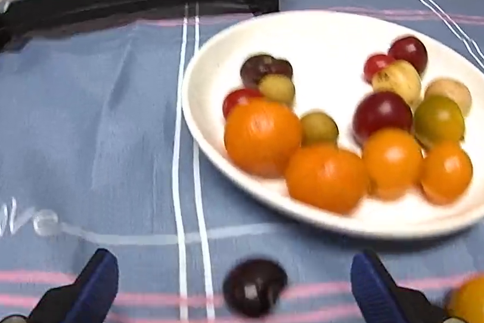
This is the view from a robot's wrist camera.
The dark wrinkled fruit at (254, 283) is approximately 3 centimetres in width.
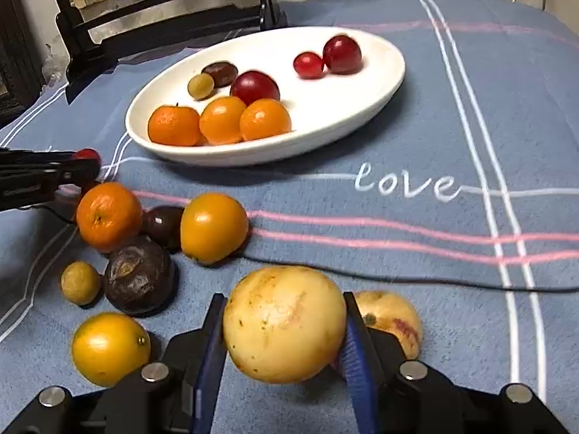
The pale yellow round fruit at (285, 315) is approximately 3 centimetres in width.
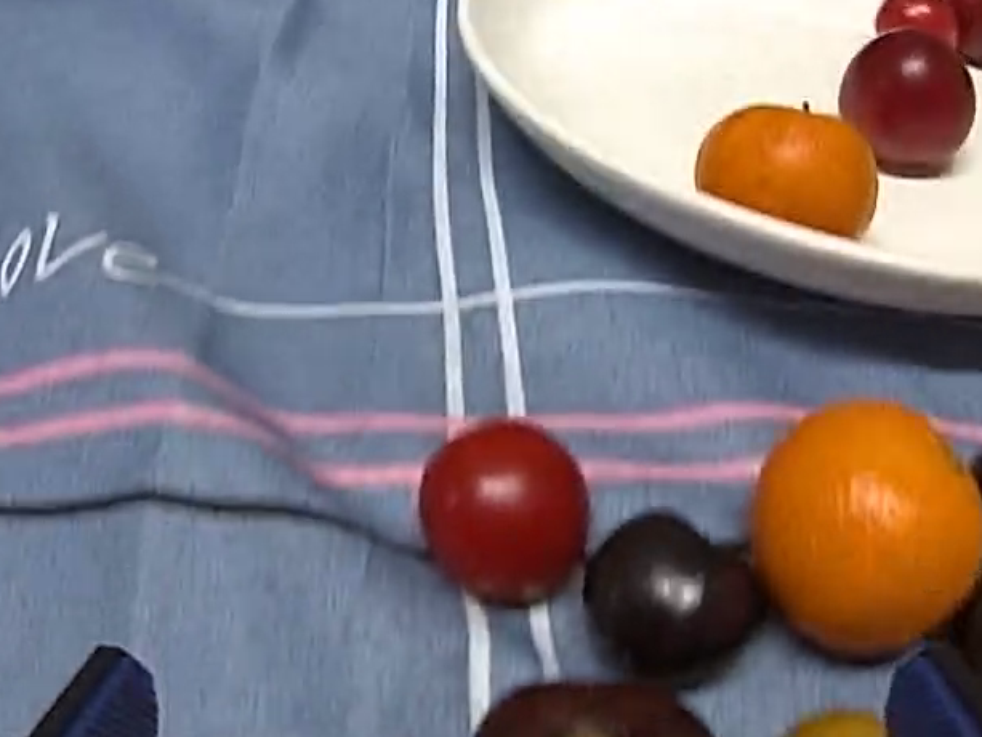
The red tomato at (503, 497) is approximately 3 centimetres in width.
